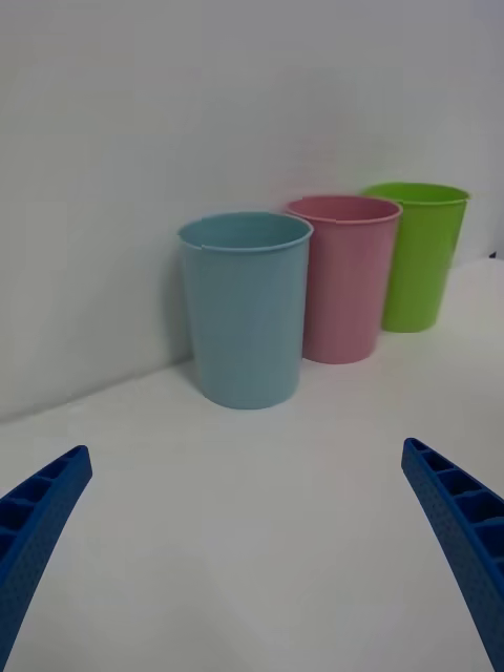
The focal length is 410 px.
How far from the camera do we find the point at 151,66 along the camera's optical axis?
0.46 m

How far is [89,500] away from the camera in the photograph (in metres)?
0.44

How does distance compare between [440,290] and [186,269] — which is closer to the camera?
[186,269]

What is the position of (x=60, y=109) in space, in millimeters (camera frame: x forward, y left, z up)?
(428, 199, 239)

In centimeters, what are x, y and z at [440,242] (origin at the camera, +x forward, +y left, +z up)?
(62.9, -29.1, 14.7)

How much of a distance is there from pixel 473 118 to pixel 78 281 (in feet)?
2.51

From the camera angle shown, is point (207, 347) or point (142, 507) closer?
point (142, 507)

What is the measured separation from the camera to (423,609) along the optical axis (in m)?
0.32

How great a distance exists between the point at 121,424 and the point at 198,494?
161 millimetres

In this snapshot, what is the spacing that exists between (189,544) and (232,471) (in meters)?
0.10

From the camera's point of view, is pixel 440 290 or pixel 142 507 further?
pixel 440 290

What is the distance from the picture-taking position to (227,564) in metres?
0.36

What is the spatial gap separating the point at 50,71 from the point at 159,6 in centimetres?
13.7

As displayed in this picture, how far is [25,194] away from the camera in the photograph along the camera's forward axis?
444 mm

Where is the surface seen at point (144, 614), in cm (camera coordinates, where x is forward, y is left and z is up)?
(32.7, 8.5, -22.1)

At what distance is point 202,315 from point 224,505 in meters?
0.22

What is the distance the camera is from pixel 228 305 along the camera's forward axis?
0.47m

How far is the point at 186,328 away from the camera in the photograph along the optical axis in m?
0.63

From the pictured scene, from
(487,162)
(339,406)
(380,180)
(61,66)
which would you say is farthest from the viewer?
(487,162)

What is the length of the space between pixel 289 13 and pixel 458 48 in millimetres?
351

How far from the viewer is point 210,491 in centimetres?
43.6

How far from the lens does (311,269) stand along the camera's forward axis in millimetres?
564

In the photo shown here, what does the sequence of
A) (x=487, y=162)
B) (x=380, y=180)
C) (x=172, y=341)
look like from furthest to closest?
1. (x=487, y=162)
2. (x=380, y=180)
3. (x=172, y=341)
